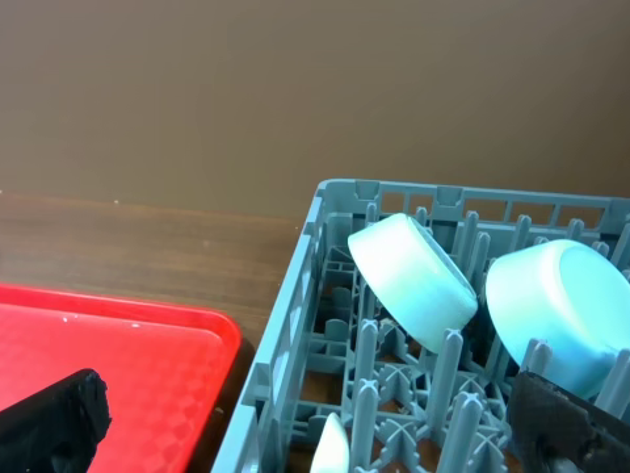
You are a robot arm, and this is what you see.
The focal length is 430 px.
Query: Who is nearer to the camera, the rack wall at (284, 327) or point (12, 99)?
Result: The rack wall at (284, 327), I think.
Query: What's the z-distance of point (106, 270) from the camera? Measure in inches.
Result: About 19.5 inches from the camera.
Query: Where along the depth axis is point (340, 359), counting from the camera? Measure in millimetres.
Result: 351 millimetres, roughly.
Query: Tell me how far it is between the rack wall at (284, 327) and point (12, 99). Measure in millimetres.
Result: About 639 millimetres apart.
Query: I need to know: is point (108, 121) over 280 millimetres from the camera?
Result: yes
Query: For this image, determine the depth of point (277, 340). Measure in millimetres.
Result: Looks like 244 millimetres.
